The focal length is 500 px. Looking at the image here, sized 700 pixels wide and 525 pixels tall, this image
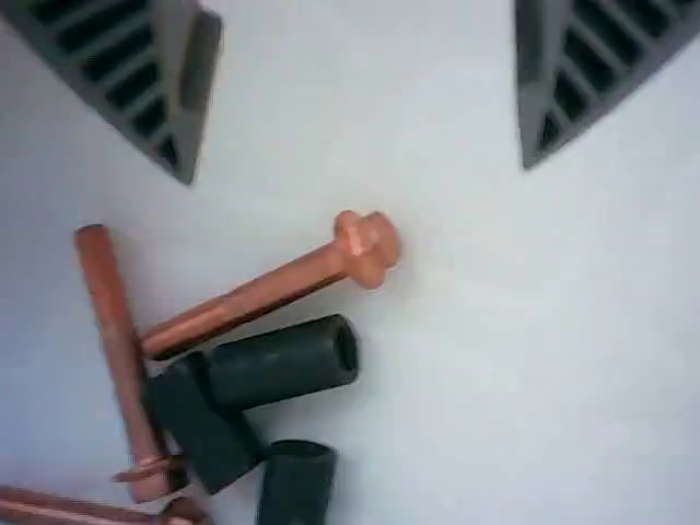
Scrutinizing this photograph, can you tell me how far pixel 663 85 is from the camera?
0.297m

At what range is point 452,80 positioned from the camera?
10.90 inches

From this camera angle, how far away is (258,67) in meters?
0.253

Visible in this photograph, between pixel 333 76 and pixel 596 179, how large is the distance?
166mm

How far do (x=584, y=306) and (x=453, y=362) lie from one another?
87mm

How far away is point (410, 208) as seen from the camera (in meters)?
0.269

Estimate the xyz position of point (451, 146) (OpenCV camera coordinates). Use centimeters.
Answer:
(6.2, -6.1, 27.5)

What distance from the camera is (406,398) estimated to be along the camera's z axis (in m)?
0.265

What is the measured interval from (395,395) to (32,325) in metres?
0.178

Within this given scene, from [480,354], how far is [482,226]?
71 millimetres

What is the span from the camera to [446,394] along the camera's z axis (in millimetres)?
270

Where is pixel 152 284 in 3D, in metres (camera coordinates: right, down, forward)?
(-0.089, 0.014, 0.239)

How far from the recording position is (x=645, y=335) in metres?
0.298

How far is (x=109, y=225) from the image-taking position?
0.235 metres

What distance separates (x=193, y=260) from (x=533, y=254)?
0.612ft

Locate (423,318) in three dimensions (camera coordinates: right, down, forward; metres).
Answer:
(0.046, 0.034, 0.269)

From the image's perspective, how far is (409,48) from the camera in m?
0.272

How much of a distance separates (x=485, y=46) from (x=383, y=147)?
0.085 meters
